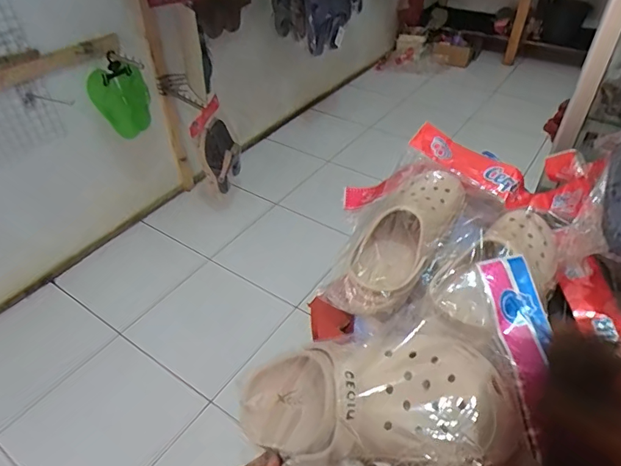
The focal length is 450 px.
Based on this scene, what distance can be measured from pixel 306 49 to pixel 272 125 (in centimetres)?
64.9

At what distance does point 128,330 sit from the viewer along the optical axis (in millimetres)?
1510

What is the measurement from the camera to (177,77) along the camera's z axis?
1661 millimetres

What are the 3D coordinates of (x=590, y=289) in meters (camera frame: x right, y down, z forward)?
(0.342, 0.069, 0.546)

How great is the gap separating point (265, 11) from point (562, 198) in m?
1.576

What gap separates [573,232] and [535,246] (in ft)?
0.165

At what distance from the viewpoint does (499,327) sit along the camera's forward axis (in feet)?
1.139

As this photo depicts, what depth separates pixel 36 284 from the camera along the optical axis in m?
1.681

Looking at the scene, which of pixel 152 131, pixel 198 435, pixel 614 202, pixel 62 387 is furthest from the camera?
pixel 152 131

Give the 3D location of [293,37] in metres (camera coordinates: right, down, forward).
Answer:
(-0.075, -0.876, 2.001)

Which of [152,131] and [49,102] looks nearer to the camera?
[49,102]

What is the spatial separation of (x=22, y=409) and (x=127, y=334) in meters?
0.357

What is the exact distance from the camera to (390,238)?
1.811 ft

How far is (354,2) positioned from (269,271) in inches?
51.34

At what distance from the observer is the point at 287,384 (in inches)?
15.73

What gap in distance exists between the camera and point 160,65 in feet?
5.379

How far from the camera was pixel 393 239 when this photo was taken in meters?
0.550

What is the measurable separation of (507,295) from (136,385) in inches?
54.34

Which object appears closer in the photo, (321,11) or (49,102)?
(49,102)

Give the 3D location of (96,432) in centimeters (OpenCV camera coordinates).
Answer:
(-66.8, 62.1, 139.3)

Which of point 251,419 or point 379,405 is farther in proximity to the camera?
point 251,419

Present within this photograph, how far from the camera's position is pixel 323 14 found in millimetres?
1796

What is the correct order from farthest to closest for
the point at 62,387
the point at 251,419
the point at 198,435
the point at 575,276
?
the point at 62,387 → the point at 198,435 → the point at 575,276 → the point at 251,419
